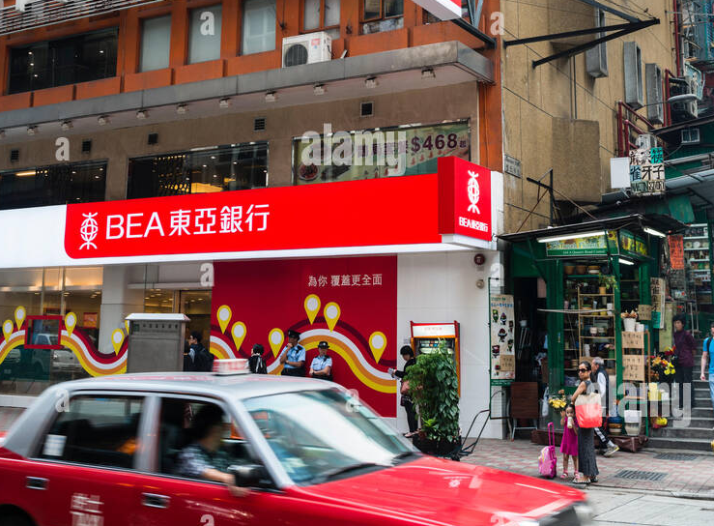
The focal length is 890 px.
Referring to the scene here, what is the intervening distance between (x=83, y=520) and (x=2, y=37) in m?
23.1

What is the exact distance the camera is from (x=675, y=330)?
18703 millimetres

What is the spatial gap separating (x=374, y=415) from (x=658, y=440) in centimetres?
1195

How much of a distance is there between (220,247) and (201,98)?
11.9 ft

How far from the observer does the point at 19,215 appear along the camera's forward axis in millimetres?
23157

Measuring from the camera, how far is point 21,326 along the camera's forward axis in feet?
81.0

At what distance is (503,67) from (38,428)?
14580 millimetres

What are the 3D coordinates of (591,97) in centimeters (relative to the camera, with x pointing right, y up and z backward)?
(640, 452, -2403)

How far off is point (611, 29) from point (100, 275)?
13.9 m

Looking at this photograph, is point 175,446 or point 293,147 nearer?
point 175,446

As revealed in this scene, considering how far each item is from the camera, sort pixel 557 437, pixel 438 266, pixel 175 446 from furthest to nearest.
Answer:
1. pixel 438 266
2. pixel 557 437
3. pixel 175 446

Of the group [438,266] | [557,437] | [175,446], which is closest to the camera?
[175,446]

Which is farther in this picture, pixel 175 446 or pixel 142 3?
pixel 142 3

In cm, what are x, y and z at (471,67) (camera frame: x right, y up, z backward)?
(233, 397, -1782)

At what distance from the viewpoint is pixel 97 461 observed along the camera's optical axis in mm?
5970

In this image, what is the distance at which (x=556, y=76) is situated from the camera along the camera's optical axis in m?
21.7

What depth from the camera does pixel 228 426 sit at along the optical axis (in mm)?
5607

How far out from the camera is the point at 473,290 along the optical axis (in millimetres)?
18372

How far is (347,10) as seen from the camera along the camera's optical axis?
782 inches

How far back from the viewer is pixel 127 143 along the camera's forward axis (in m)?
23.3

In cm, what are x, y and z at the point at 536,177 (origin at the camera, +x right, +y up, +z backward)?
(411, 196, -2030)

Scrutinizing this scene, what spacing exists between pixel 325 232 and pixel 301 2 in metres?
5.88

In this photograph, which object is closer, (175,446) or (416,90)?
(175,446)
